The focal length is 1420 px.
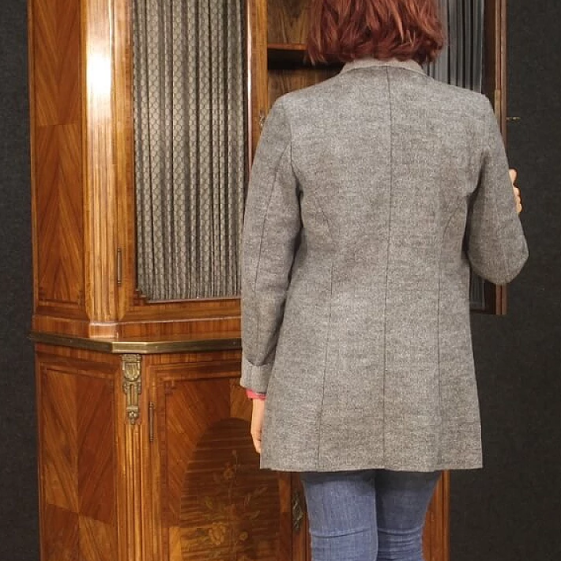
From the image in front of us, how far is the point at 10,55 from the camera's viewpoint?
13.0 ft

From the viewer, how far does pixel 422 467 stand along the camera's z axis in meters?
2.83

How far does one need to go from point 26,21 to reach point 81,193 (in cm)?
95

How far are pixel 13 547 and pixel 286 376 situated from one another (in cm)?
151

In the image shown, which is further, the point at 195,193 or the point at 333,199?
the point at 195,193

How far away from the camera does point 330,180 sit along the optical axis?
2.79 m

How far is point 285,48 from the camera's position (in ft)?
11.4

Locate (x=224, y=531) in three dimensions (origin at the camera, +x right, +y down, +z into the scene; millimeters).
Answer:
(-130, 585, 3285)

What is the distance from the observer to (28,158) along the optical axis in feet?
13.2

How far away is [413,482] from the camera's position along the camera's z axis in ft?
9.71

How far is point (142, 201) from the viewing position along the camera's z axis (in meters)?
3.25

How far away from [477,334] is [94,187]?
5.41 feet

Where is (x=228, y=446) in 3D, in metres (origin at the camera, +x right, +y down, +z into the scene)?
(-0.12, 0.39, 3.29)

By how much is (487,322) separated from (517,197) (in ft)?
4.80

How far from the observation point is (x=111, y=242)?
320 centimetres

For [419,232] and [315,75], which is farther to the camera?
[315,75]

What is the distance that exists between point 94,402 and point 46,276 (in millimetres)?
369

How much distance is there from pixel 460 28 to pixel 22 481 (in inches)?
69.0

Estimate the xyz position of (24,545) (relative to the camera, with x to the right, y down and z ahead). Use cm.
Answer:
(-73, 76, 403)

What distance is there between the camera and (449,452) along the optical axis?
289cm
